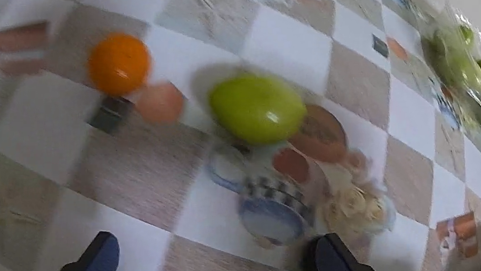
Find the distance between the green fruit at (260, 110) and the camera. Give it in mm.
approximately 143 mm
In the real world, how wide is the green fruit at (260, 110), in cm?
approximately 4.9 cm
